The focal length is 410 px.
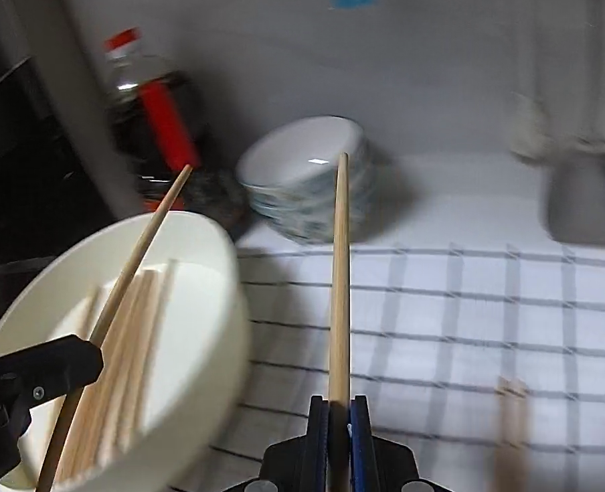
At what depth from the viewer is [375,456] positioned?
0.284 feet

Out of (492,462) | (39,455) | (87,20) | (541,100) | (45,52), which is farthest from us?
(87,20)

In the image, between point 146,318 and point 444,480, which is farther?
point 146,318

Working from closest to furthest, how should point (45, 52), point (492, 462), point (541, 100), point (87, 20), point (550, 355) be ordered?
1. point (492, 462)
2. point (550, 355)
3. point (541, 100)
4. point (45, 52)
5. point (87, 20)

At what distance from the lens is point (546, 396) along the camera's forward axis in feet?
0.747

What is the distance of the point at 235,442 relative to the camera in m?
0.269

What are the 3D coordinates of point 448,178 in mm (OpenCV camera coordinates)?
(155, -77, 423)

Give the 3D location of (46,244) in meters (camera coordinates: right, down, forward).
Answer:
(-0.419, -0.020, 0.583)

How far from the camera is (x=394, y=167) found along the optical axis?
0.437 meters

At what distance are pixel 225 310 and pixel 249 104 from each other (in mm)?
274

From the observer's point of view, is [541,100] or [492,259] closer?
[492,259]

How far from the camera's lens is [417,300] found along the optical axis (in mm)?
316

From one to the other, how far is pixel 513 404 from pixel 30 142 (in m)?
0.595

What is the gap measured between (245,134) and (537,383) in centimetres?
39.5

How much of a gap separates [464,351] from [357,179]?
0.569 feet

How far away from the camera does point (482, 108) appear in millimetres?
368

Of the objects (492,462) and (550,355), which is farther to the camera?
(550,355)

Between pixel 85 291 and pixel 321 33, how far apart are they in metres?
0.372

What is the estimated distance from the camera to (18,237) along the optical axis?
59.3 centimetres

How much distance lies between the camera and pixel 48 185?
1.601ft

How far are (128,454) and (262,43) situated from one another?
1.264 ft

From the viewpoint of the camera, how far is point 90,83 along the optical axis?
17.75 inches

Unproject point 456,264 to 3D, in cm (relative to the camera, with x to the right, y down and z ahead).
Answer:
(12.4, 1.3, 31.9)
